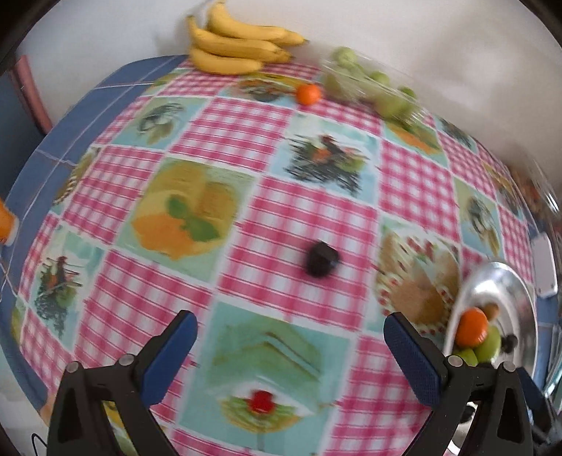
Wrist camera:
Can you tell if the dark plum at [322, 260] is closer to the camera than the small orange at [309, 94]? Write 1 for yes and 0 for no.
1
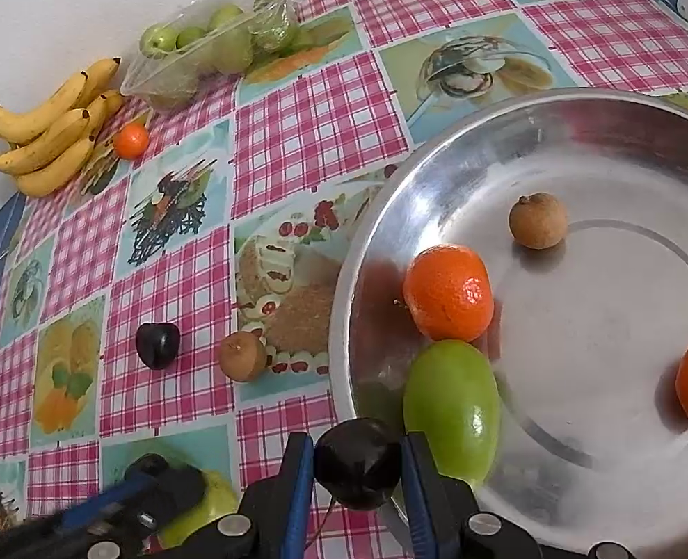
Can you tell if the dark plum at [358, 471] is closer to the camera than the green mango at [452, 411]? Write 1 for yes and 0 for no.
1
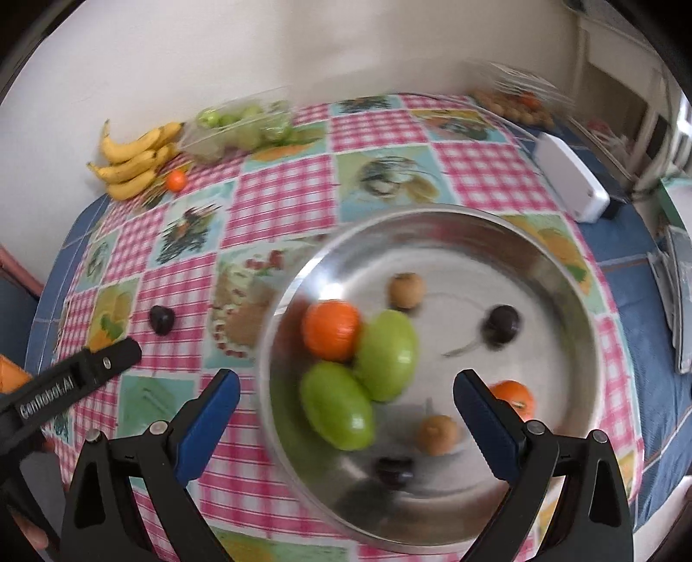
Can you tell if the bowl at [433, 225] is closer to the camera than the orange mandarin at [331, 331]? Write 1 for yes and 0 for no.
0
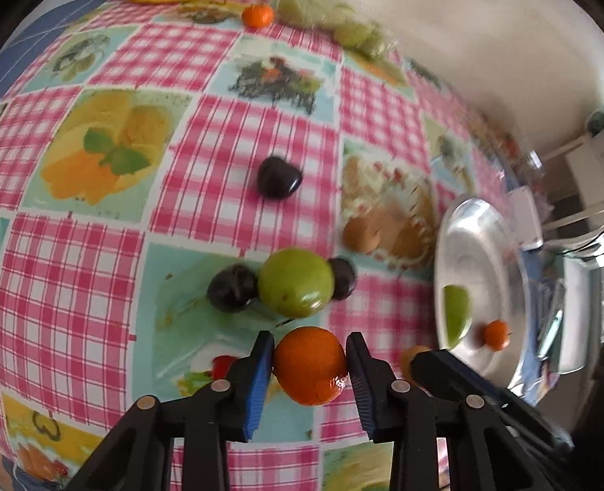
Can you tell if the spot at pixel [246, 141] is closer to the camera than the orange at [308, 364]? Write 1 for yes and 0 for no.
0
